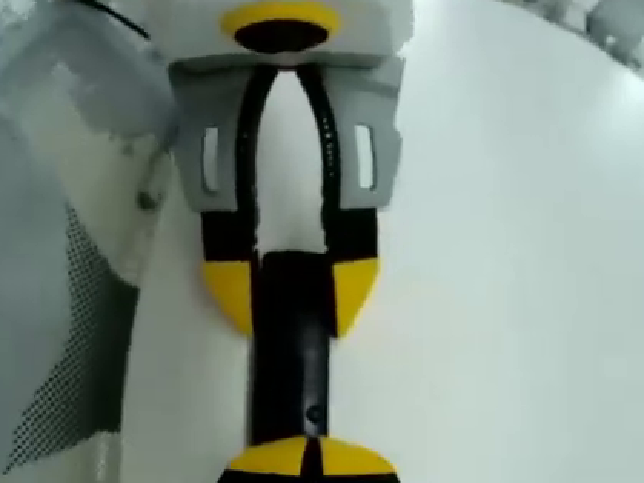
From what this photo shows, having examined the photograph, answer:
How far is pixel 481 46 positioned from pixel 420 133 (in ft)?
0.756

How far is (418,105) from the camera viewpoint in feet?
0.840

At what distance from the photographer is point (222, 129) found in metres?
0.119

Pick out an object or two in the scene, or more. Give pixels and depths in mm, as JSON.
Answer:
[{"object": "black remote", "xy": [282, 362], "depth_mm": 149}]

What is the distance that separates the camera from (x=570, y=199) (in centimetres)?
22.2

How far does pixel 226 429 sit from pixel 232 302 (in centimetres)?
6.9

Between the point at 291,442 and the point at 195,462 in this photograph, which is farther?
the point at 195,462

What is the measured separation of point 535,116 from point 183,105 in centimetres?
32.8

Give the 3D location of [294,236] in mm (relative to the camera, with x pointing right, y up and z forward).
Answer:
(-17, 3, 195)

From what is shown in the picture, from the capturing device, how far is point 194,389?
0.152 m

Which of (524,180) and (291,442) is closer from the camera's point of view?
(291,442)

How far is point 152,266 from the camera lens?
183mm

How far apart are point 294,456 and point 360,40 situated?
12.2 centimetres

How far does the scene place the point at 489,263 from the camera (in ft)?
0.628

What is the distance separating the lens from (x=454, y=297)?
0.181m

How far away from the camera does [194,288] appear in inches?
6.99

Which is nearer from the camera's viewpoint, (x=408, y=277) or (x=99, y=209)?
(x=408, y=277)

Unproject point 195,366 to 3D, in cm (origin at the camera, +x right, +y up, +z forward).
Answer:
(-6.8, -6.7, 15.7)
